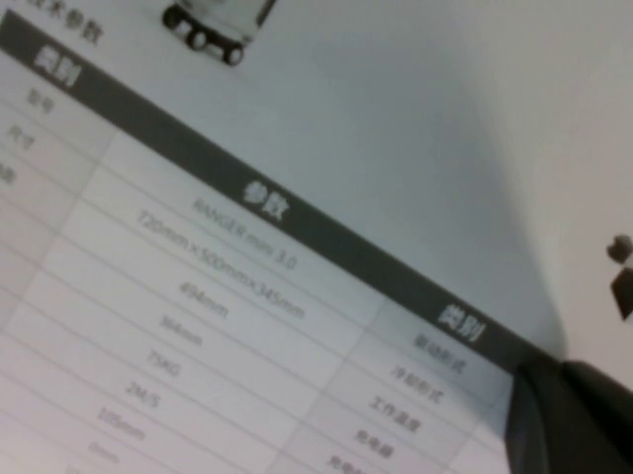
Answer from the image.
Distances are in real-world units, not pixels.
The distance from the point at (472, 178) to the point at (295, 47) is 1.7 inches.
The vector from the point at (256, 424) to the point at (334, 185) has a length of 2.2 inches.
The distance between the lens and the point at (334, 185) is 4.8 inches.
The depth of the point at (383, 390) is 5.0 inches.
